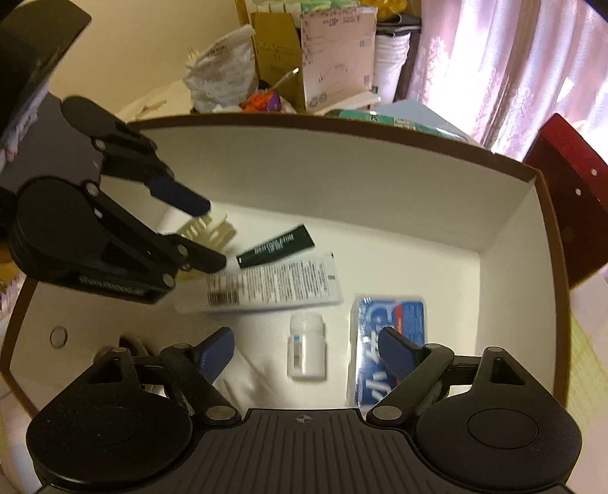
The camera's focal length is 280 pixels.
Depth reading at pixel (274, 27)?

From the lens, pixel (274, 27) is about 67.6 centimeters away.

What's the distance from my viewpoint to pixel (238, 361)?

The distance from the camera to pixel (238, 361) is 19.8 centimeters.

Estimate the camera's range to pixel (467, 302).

Pixel (467, 302) appears at a camera distance of 20.8 centimeters.

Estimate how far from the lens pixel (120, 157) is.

The depth of pixel (120, 157) is 13.1 centimeters.

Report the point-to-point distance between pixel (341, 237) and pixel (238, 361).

A string stretched from pixel (341, 237) to pixel (238, 361) would measure 13.5 centimeters.

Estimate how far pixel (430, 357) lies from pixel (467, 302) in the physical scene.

Measured point to point, pixel (467, 302) and pixel (430, 357) are 16.0 centimeters apart.

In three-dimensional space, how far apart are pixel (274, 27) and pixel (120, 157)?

Measured point to point, pixel (274, 27) and pixel (120, 157) are 88.3 centimeters apart.

